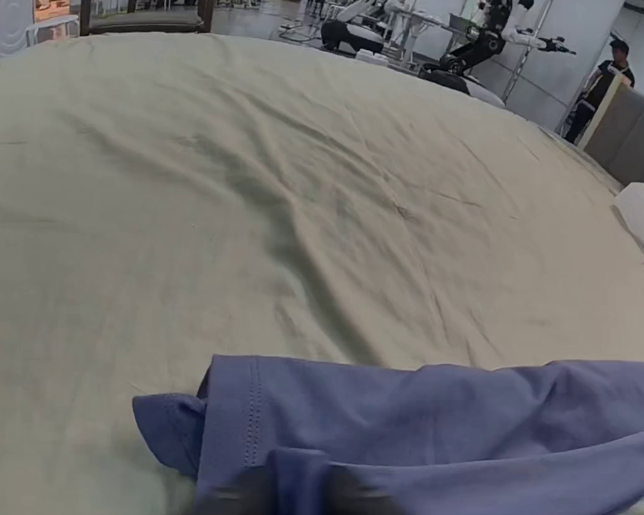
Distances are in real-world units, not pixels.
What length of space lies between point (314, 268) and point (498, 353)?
14.4 centimetres

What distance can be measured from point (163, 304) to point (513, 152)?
719 millimetres

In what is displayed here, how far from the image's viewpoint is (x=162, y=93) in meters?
0.423

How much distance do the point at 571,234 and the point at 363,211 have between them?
363 mm

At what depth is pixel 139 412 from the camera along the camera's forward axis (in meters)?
0.116

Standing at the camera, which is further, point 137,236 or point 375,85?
point 375,85

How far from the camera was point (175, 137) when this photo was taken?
1.098 ft

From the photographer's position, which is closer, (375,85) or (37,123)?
(37,123)

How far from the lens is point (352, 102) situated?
55.1 centimetres

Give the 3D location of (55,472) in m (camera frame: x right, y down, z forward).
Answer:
(-0.117, 0.090, 0.104)

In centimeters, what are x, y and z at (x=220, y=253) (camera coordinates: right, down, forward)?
(-6.6, -0.3, 22.6)

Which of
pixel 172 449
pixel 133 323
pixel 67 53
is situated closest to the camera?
pixel 172 449

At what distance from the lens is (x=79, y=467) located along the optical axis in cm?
11.0

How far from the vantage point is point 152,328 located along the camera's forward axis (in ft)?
0.567

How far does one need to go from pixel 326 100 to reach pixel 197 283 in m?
0.421

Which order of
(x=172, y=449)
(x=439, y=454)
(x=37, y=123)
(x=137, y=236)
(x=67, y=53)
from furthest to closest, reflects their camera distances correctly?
(x=67, y=53)
(x=37, y=123)
(x=137, y=236)
(x=439, y=454)
(x=172, y=449)

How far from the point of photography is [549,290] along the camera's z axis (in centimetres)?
31.4

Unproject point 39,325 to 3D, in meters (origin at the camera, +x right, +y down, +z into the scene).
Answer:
(-0.157, 0.032, 0.153)

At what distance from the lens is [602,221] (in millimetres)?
570

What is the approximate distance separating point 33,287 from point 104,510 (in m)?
0.142

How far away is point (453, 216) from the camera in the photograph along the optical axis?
0.352m

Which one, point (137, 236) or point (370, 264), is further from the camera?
point (370, 264)

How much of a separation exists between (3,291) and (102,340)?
85mm
